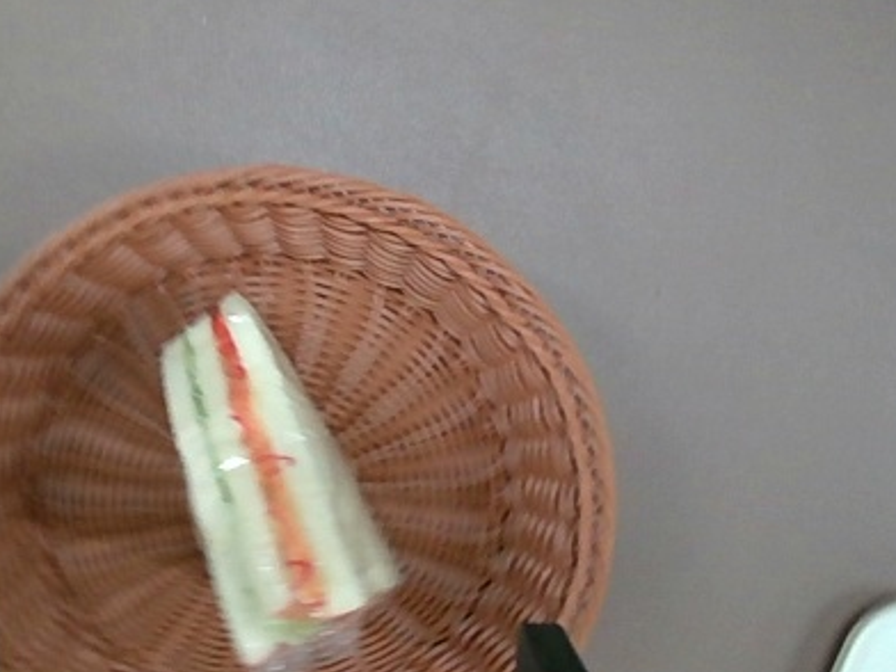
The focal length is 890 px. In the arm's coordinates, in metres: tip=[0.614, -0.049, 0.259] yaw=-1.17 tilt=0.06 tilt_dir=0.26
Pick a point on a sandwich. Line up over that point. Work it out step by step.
Sandwich: pixel (266, 478)
Spot straight below the gripper: (289, 446)
Offset right in the image ≈ -0.009 m
Offset up in the image ≈ -0.010 m
Image right, in the arm's axes = (cos(yaw), sin(yaw)) = (cos(-1.17), sin(-1.17)) = (0.390, -0.921)
Image up, in the arm's axes = (-sin(yaw), cos(yaw)) = (0.921, 0.390)
Move = offset right × image right + offset up × image up = -0.009 × (0.390, -0.921) + (-0.010) × (0.921, 0.390) = (-0.013, 0.004) m
Goal = tip + move = (0.614, -0.049) + (-0.013, 0.004) = (0.601, -0.045) m
Length of the move = √((-0.013)² + 0.004²) = 0.014 m
Already lined up (within 0.02 m)? 0.014 < 0.02, so yes
